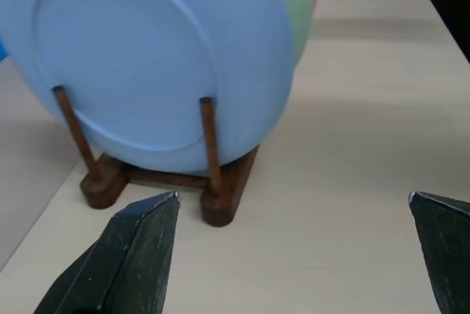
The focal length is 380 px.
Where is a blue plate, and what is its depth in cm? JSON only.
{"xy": [142, 36], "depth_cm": 19.9}
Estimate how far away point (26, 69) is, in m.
0.23
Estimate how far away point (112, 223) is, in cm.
7.5
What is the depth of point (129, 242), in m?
0.07
